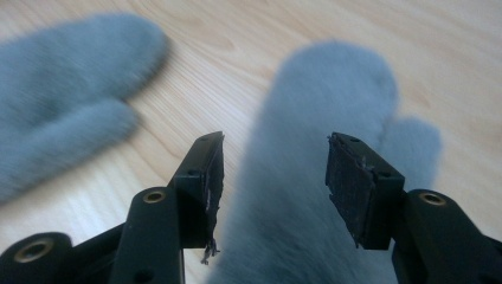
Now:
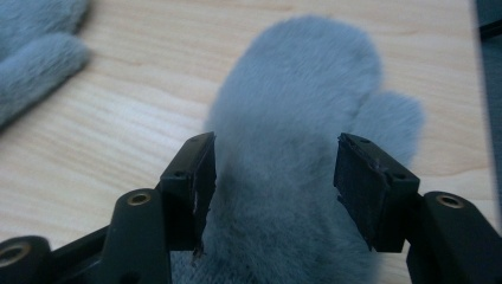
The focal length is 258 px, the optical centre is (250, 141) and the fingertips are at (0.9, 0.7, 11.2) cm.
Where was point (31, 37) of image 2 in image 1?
[93, 97]
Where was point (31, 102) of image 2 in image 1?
[70, 164]
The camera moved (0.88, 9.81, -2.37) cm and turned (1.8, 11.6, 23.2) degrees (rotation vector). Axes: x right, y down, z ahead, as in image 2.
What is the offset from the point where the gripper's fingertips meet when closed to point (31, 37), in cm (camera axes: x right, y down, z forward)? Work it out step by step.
Same point in image 1: (93, 97)
Lens distortion: small
Without the rotation = (93, 97) rotated by (-1.8, -11.6, -23.2) degrees = (7, 186)
Parallax in y = 186 - 37 = 149 px
Pixels from centre = 186 - 141 = 45 px
Depth = (focal length * move down - pixels from centre * move ahead) / parallax = (258 * 9.81 - 45 * (-2.37)) / 149 = (2530.98 - (-106.65)) / 149 = 2637.63 / 149 = 17.7 cm
Right of the camera ≈ -15.2 cm
Down from the camera ≈ -7.2 cm
Offset = (right, down, depth) - fingertips = (-15.2, -7.2, 17.7) - (0.9, 0.7, 11.2) = (-16.1, -7.9, 6.5) cm
Would closing now pinch that exact spot? no
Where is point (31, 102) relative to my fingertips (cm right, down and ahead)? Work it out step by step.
Same point in image 1: (70, 164)
Lens distortion: small
Without the rotation = (70, 164) rotated by (-1.8, -11.6, -23.2) degrees = (10, 271)
Parallax in y = 271 - 102 = 169 px
Pixels from centre = 271 - 141 = 130 px
Depth = (focal length * move down - pixels from centre * move ahead) / parallax = (258 * 9.81 - 130 * (-2.37)) / 169 = (2530.98 - (-308.1)) / 169 = 2839.08 / 169 = 16.8 cm
Right of the camera ≈ -14.4 cm
Down from the camera ≈ -2.6 cm
Offset = (right, down, depth) - fingertips = (-14.4, -2.6, 16.8) - (0.9, 0.7, 11.2) = (-15.3, -3.3, 5.6) cm
Would closing now pinch that exact spot? no
